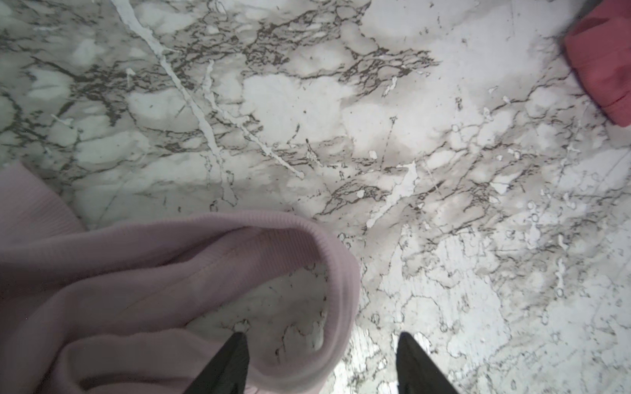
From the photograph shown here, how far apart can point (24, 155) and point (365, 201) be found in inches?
6.78

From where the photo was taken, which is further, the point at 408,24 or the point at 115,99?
the point at 408,24

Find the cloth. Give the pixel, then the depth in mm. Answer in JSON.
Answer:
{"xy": [101, 283], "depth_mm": 106}

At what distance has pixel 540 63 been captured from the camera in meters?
0.180

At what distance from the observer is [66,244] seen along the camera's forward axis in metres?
0.099

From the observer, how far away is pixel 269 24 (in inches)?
5.99

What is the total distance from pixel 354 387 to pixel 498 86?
199 mm

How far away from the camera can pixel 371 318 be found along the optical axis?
141 millimetres

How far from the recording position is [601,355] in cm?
16.1

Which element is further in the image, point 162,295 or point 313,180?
point 313,180

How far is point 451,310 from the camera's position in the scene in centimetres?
14.9

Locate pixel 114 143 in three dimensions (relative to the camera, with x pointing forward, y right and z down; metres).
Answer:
(0.132, -0.102, -0.025)

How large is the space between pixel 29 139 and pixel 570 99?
328 mm

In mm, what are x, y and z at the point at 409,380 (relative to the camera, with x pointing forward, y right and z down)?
(78, 29, 53)

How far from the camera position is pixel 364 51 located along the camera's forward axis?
0.525ft

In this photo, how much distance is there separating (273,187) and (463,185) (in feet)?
0.388

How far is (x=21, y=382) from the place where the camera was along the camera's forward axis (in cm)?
9.0
